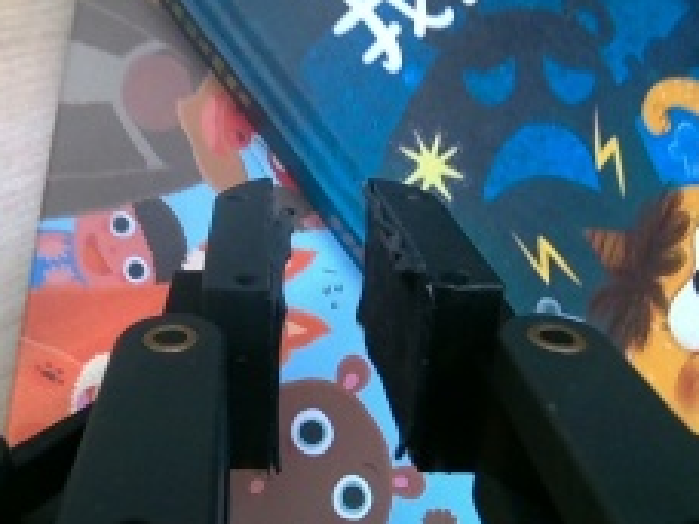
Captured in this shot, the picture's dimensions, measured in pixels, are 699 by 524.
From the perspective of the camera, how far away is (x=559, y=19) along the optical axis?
0.181 m

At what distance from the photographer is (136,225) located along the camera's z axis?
0.132 metres

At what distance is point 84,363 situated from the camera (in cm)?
12.3

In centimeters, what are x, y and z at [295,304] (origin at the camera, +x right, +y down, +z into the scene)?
(-1.2, 0.9, 14.3)

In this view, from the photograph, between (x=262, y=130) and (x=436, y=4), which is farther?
(x=436, y=4)

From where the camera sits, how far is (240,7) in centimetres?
14.2

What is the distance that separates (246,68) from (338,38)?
0.96 inches

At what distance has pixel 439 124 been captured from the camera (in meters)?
0.158

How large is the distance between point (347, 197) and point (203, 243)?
3.3 cm

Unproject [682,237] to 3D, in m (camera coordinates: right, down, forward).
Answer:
(0.084, -0.007, 0.184)

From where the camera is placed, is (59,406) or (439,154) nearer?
(59,406)

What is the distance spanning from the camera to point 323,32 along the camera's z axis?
14.9 cm

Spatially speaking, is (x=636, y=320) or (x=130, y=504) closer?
(x=130, y=504)

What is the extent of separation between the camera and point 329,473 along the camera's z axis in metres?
0.141

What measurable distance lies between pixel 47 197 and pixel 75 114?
0.019m

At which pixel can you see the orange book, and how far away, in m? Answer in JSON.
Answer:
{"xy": [130, 167], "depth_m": 0.133}

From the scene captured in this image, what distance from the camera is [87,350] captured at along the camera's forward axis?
4.86 inches

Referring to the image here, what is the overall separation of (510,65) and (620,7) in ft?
0.150
